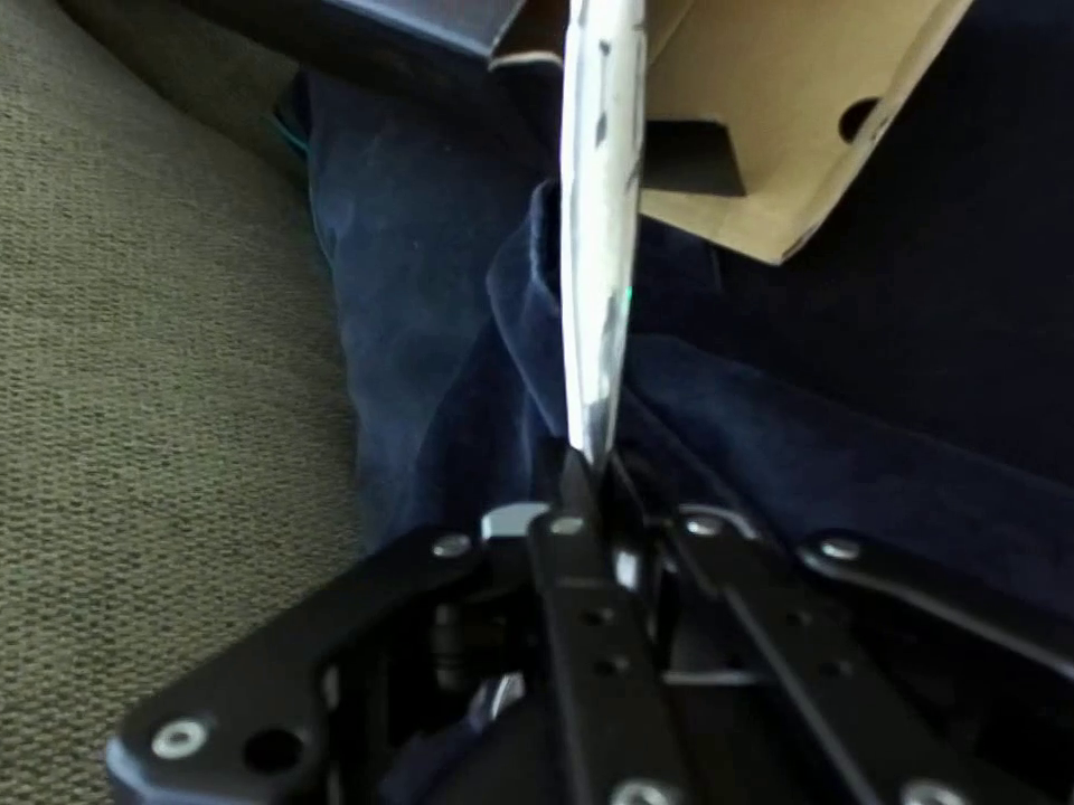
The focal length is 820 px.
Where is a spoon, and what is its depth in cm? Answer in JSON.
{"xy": [602, 212], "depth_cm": 15.0}
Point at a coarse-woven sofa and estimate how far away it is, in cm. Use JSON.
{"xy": [27, 392], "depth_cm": 23.4}
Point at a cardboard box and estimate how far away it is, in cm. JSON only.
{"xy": [820, 67], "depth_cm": 21.5}
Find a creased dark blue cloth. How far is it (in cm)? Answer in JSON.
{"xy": [429, 281], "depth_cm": 26.8}
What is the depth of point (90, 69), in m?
0.347
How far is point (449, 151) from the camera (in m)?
0.275
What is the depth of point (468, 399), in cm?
22.3
